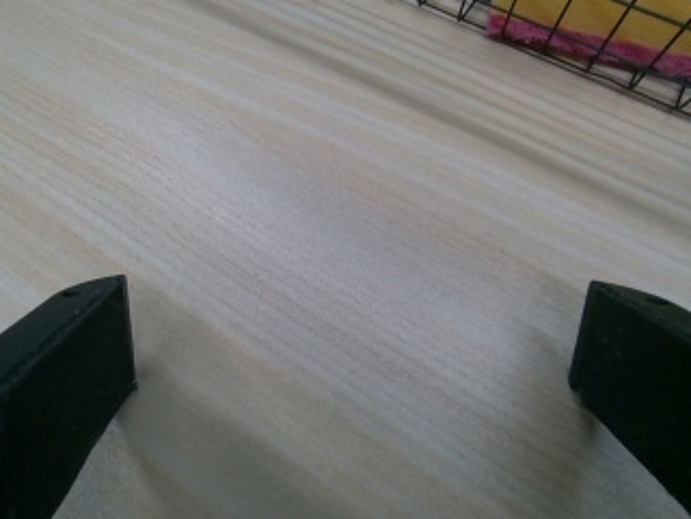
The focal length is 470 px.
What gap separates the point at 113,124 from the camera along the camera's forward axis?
122 millimetres

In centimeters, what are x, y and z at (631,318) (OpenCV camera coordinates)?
(4.3, 0.9, 7.4)

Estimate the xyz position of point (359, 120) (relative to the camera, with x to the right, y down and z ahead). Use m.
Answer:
(0.004, -0.038, 0.128)

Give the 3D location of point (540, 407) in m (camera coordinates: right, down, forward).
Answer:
(0.039, 0.030, 0.098)

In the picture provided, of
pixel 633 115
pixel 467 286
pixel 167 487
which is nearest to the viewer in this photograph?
pixel 167 487

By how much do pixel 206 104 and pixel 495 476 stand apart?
0.113 meters

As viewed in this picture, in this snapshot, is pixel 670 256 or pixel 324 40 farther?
pixel 324 40

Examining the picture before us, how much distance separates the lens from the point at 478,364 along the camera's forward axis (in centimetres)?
10.1

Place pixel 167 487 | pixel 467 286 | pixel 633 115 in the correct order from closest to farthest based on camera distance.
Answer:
pixel 167 487 → pixel 467 286 → pixel 633 115

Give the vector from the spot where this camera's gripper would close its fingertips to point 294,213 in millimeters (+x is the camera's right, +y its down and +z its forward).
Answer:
(-11, -18, 1)

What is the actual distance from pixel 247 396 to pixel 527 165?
3.54 inches

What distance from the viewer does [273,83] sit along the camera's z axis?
0.434 ft

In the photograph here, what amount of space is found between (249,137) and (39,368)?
83 millimetres

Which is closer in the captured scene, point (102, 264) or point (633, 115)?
point (102, 264)

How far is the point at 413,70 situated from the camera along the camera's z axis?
0.451 feet

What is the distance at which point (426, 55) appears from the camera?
14.1cm

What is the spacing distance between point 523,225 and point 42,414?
0.105 metres

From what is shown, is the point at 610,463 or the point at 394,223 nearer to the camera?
the point at 610,463

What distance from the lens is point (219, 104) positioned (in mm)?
127

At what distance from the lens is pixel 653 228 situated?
0.119 metres

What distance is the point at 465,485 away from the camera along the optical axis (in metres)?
0.090

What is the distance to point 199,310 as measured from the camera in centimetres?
10.1

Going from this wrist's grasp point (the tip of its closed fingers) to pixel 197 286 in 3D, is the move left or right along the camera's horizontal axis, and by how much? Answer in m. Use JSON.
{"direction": "left", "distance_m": 0.032}

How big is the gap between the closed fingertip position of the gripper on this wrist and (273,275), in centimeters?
1.7

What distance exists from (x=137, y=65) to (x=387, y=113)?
7.4 centimetres

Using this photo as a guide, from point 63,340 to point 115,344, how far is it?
14mm

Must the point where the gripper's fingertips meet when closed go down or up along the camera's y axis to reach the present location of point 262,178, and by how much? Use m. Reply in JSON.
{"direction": "up", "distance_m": 0.027}
